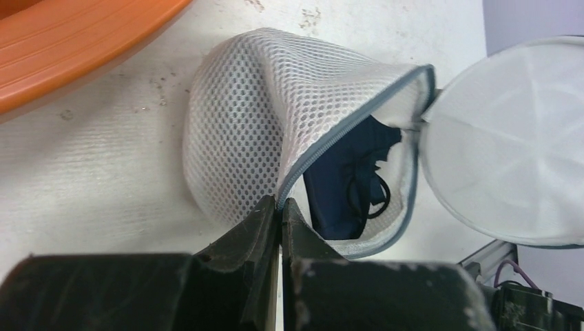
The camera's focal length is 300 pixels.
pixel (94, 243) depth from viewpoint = 7.6 in
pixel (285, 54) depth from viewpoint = 6.6 in
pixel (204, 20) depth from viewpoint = 9.7 in
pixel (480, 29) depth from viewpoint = 24.3 in
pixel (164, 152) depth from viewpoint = 8.8 in
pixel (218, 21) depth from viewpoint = 10.0 in
